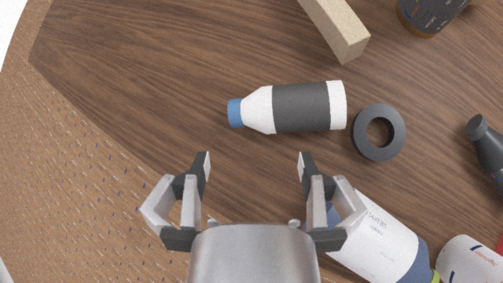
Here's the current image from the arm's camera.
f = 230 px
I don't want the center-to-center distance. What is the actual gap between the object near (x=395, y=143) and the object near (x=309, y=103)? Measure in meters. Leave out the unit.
0.01
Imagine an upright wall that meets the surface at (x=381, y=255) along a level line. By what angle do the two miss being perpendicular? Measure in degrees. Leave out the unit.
3
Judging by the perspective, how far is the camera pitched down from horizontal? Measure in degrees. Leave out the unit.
76
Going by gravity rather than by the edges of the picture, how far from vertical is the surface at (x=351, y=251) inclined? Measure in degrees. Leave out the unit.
71
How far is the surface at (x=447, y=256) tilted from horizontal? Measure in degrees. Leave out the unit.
90
